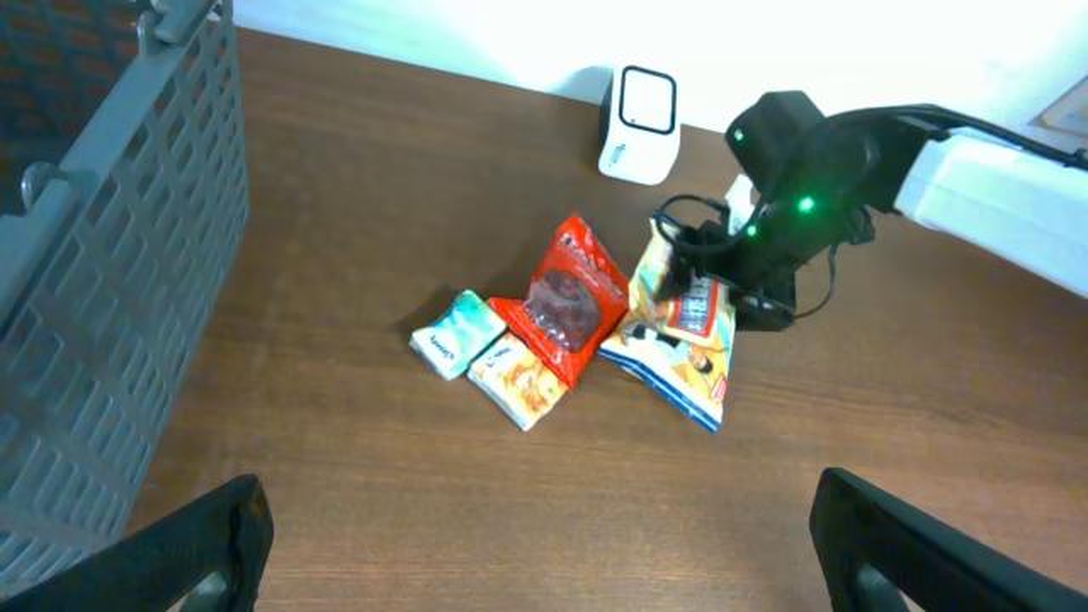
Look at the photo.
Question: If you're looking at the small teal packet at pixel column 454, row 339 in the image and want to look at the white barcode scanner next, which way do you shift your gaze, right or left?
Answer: Right.

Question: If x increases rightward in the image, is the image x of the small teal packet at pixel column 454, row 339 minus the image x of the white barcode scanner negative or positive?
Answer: Negative.

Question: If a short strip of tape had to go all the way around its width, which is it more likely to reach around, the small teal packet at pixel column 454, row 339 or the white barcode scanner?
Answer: The small teal packet.

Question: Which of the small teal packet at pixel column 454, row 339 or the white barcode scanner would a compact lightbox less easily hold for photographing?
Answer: The white barcode scanner.

